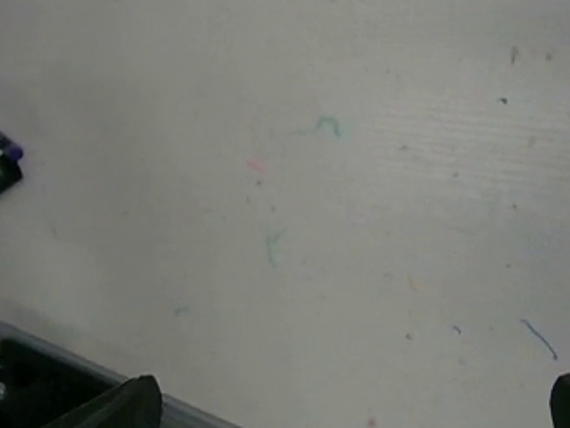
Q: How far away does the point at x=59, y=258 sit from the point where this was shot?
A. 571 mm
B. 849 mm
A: A
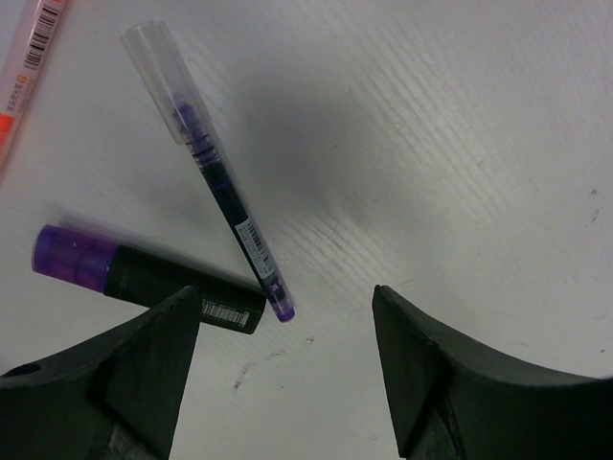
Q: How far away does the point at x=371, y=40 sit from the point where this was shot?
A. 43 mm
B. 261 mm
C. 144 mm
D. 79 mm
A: C
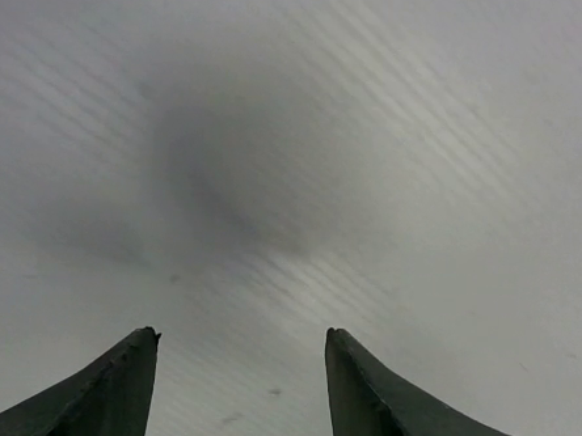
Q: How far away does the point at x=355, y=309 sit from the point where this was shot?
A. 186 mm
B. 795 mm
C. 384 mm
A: A
